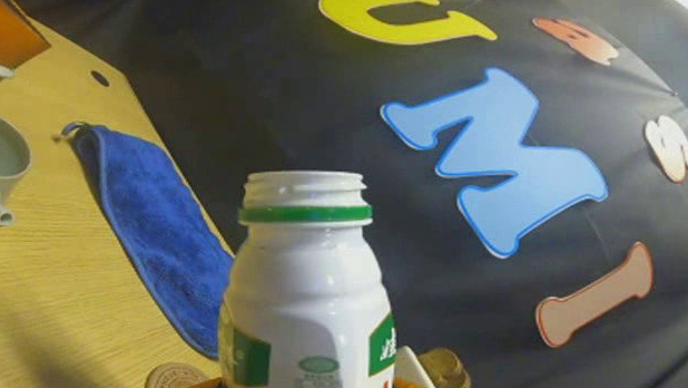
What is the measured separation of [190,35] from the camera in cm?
58.0

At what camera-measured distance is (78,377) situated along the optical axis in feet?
0.382

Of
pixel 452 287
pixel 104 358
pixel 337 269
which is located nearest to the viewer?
pixel 337 269

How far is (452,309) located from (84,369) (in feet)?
1.705

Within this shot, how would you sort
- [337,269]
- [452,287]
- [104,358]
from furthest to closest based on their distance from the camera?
[452,287], [104,358], [337,269]

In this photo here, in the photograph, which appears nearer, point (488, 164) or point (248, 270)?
point (248, 270)

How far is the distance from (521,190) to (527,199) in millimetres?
21

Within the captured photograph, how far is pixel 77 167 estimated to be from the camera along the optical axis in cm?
25.9

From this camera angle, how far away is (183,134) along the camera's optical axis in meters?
0.558

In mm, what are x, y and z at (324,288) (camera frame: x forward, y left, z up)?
(91, 5, -30)

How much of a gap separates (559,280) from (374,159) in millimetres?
431

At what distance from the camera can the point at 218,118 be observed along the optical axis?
1.842 ft

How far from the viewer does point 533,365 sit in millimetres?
490

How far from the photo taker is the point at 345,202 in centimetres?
10.1

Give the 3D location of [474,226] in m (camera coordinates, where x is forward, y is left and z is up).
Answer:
(0.532, -0.221, -0.049)

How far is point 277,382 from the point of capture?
0.085 metres

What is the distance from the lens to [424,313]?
50.6cm

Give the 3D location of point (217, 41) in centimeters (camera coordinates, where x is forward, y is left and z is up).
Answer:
(59.5, 23.2, 38.5)

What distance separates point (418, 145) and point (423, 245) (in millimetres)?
186

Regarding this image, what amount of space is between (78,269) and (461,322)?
543 mm

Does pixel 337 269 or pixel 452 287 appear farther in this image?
pixel 452 287

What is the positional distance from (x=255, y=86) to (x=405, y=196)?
34.1 cm

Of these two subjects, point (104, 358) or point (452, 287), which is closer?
point (104, 358)
